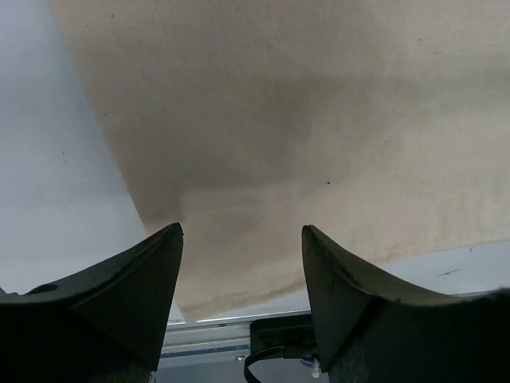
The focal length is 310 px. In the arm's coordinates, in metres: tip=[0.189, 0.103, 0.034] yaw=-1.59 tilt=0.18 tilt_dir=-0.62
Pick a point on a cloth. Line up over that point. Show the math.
Cloth: pixel (257, 120)
Where the gripper would land: (240, 200)
Offset right in the image: about 0.009 m
Offset up in the image: about 0.046 m
Image right, in the arm's axes = (cos(yaw), sin(yaw)) = (cos(-1.59), sin(-1.59)) = (-0.019, -1.000)
Image up, in the arm's axes = (-sin(yaw), cos(yaw)) = (1.000, -0.019)
Move = offset right * image right + offset up * image up = 0.009 * (-0.019, -1.000) + 0.046 * (1.000, -0.019) = (0.046, -0.010) m
Goal = tip + move = (0.189, 0.103) + (0.046, -0.010) = (0.235, 0.093) m
Distance to move = sqrt(0.046^2 + (-0.010)^2) = 0.047 m
Lined up already (within 0.02 m)? 0.047 >= 0.02, so no
